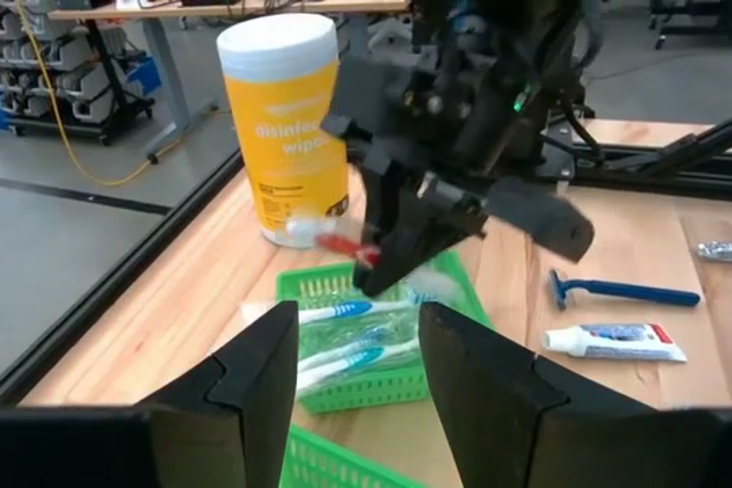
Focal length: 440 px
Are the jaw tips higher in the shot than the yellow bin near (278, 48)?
no

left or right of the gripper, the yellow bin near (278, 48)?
left

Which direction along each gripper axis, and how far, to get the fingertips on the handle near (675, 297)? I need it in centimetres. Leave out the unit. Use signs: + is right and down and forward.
(+28.5, +10.8, +23.3)

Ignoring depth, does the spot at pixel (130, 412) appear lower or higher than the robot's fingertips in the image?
lower

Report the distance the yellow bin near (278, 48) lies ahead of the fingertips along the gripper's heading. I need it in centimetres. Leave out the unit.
29.4

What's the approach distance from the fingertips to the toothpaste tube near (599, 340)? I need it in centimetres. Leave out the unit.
19.4

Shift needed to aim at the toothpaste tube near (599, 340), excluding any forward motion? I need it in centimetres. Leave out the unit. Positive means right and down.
(+20.2, +12.6)

